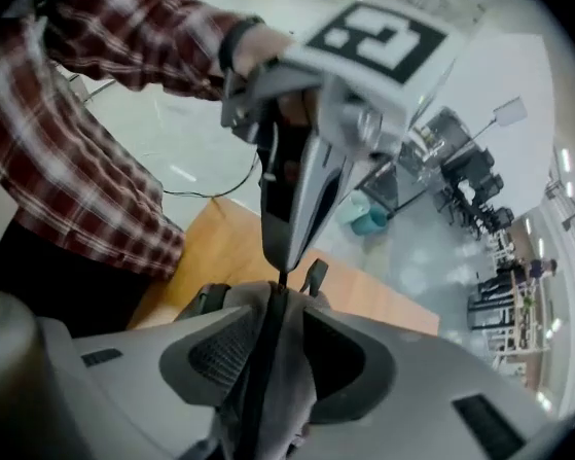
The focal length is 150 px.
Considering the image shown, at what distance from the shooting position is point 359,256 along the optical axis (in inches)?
58.58

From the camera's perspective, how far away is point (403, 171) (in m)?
1.808

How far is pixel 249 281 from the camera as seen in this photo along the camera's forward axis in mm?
357

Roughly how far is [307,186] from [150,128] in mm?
2630

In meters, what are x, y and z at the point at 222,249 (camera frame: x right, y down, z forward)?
(-0.163, 0.049, 0.369)

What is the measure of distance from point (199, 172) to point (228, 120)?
1.597 metres

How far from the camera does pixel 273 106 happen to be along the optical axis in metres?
0.106

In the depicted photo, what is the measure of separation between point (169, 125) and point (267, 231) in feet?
8.215

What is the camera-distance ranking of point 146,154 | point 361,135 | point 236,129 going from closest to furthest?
point 361,135 → point 236,129 → point 146,154

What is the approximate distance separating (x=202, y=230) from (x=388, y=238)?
1.554 metres

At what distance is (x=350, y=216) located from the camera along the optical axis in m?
1.446

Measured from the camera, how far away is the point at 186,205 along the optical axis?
4.070 ft

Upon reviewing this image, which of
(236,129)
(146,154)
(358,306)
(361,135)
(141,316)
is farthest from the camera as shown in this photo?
(146,154)

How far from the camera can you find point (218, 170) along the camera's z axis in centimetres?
145.7

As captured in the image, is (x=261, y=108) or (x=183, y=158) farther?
(x=183, y=158)

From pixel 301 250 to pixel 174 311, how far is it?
349 mm

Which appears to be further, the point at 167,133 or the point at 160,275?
the point at 167,133

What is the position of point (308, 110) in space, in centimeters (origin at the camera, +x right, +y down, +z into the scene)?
(1.4, -7.8, 8.8)

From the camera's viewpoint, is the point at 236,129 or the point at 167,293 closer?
the point at 236,129

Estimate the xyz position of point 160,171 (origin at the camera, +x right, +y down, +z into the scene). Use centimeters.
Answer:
(-130.7, -62.8, 127.6)

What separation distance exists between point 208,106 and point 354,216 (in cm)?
251.6

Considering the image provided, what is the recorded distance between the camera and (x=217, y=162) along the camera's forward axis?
149.0cm

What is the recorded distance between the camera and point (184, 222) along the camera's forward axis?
3.858 feet
